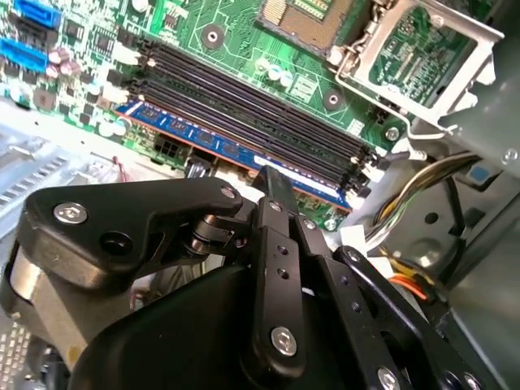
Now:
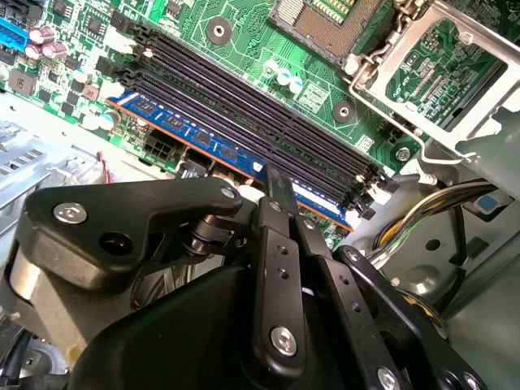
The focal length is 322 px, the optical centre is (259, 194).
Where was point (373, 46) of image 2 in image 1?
[353, 37]
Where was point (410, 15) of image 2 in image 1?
[384, 6]
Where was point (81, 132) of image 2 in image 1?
[98, 140]
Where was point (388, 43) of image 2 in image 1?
[367, 32]
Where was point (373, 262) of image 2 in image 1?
[374, 238]
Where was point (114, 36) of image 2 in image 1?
[120, 50]
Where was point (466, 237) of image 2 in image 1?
[462, 208]
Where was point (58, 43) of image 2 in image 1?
[72, 61]
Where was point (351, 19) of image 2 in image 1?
[330, 14]
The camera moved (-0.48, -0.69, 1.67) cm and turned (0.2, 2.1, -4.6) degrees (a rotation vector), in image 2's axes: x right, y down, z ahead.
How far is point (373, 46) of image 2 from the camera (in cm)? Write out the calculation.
Match in image 1: (353, 37)
Lens distortion: small
Without the rotation = (353, 37) rotated by (-0.2, -2.1, 4.6) degrees = (352, 48)
Parallax in x = 352 − 373 = -21 px
Pixels from centre = 352 − 259 = 93 px
Depth = (focal length × move right − pixels from centre × move ahead) ÷ parallax = (322 × (-0.48) − 93 × 1.67) ÷ (-21) = (-154.56 − 155.31) ÷ (-21) = -309.87 ÷ (-21) = 14.8 cm
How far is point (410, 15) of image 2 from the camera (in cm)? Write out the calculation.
Match in image 1: (384, 6)
Lens distortion: small
Without the rotation = (384, 6) rotated by (-0.2, -2.1, 4.6) degrees = (385, 20)
Parallax in x = 385 − 410 = -25 px
Pixels from centre = 385 − 259 = 126 px
Depth = (focal length × move right − pixels from centre × move ahead) ÷ parallax = (322 × (-0.48) − 126 × 1.67) ÷ (-25) = (-154.56 − 210.42) ÷ (-25) = -364.98 ÷ (-25) = 14.6 cm
